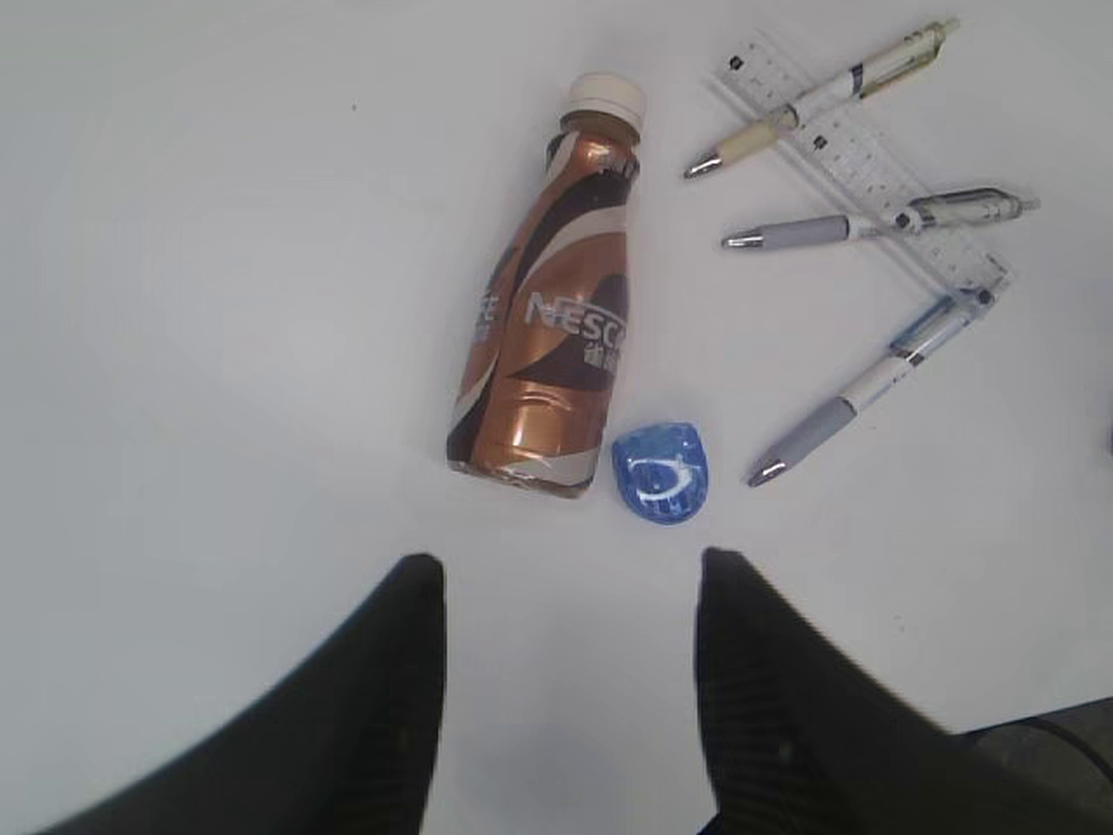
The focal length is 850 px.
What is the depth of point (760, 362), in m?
0.376
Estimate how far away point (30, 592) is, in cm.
33.1
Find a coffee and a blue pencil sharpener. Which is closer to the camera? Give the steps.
Coffee: at (548, 333), depth ≈ 30.7 cm
Blue pencil sharpener: at (661, 475), depth ≈ 34.7 cm
Depths: 30.7 < 34.7
Closer: coffee
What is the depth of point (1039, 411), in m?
0.392
